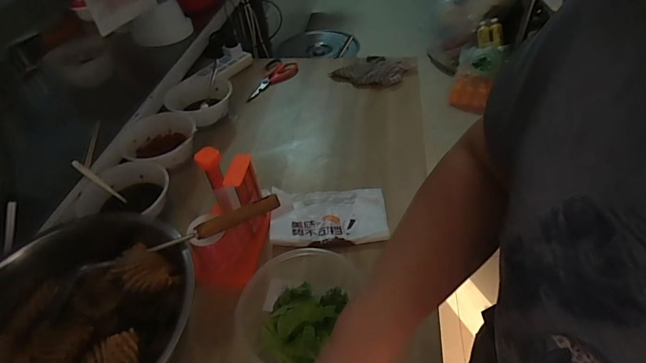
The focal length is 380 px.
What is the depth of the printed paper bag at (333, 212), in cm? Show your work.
Endpoints: (271, 216), (386, 216)
Actual span ≈ 22.1 cm
Apparent span = 386 - 271 = 115 px
Distance from the camera = focal length · actual span / apparent span = 380 · 22.1 / 115 = 73.0 cm
